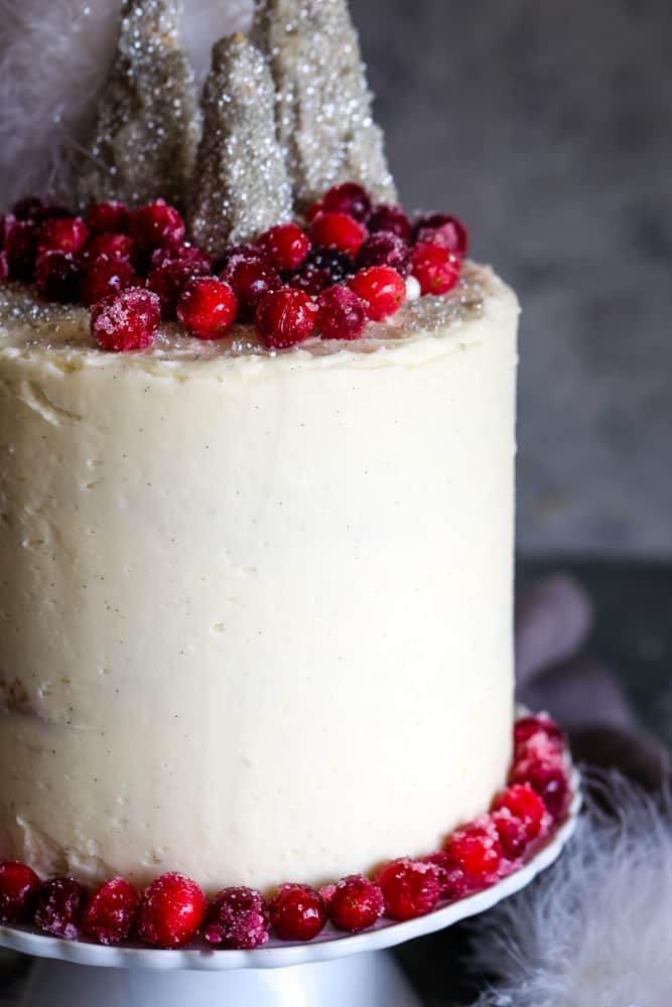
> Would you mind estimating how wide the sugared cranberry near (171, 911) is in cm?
1.5 centimetres
